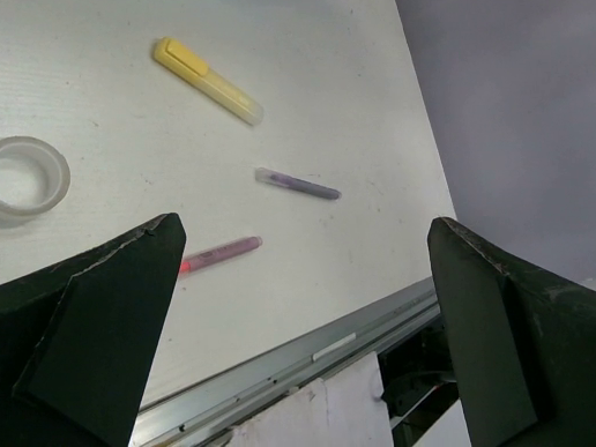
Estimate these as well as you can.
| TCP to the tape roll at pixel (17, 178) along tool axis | 9.3 cm. |
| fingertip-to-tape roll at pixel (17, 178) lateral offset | Left: 18.5 cm. |
